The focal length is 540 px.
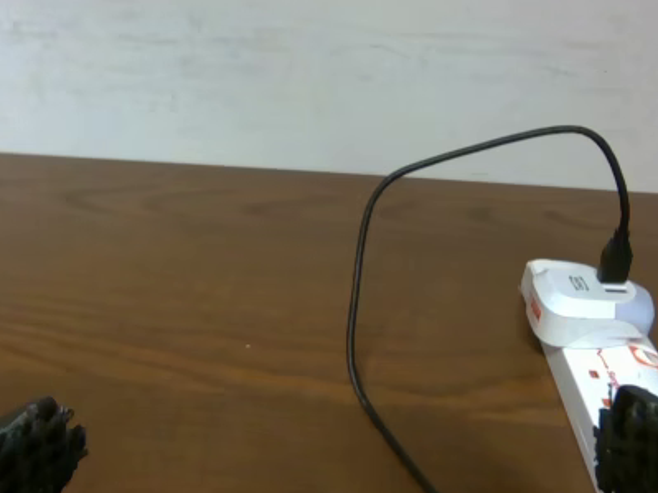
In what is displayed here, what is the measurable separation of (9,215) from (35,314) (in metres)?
0.19

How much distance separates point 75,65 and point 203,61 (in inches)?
5.86

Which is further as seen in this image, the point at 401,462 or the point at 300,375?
the point at 300,375

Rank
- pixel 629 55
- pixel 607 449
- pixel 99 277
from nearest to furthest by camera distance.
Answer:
1. pixel 607 449
2. pixel 99 277
3. pixel 629 55

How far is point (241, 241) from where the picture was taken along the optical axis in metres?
0.49

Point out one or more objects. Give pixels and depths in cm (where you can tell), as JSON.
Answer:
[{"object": "pale wall", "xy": [297, 37], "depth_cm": 55.0}, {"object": "cable", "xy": [357, 284]}, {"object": "socket", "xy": [594, 358], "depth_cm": 32.6}]

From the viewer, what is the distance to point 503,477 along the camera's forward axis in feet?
0.92

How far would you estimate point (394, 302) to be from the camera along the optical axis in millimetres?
409

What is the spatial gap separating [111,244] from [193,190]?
12.8 centimetres

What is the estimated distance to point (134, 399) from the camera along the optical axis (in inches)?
12.76

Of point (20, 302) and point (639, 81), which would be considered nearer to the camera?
point (20, 302)

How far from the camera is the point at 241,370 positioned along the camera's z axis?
347mm

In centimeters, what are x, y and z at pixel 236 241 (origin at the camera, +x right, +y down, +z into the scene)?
(-8.4, -0.4, 48.7)

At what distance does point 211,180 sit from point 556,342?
16.05 inches

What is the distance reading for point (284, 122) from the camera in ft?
1.95

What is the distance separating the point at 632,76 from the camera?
1.759 ft

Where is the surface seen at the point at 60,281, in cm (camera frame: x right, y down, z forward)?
(-21.9, 2.8, 43.2)

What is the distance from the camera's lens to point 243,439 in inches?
11.77
